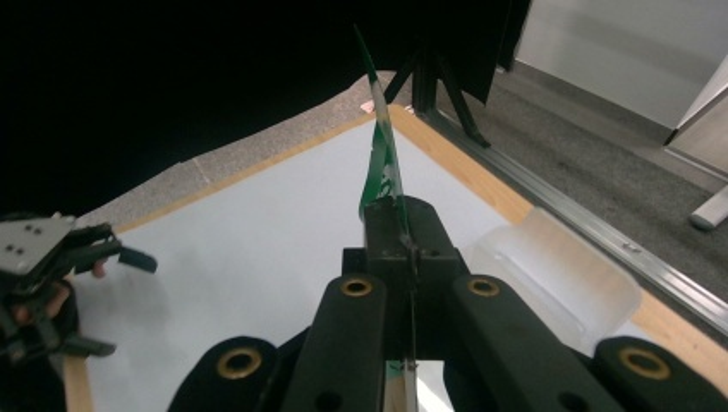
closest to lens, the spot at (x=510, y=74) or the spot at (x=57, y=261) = spot at (x=57, y=261)
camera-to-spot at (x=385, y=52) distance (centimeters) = 153
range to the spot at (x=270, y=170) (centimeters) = 57
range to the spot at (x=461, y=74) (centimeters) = 148
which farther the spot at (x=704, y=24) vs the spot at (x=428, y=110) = spot at (x=428, y=110)
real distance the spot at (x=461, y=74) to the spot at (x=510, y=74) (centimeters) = 53
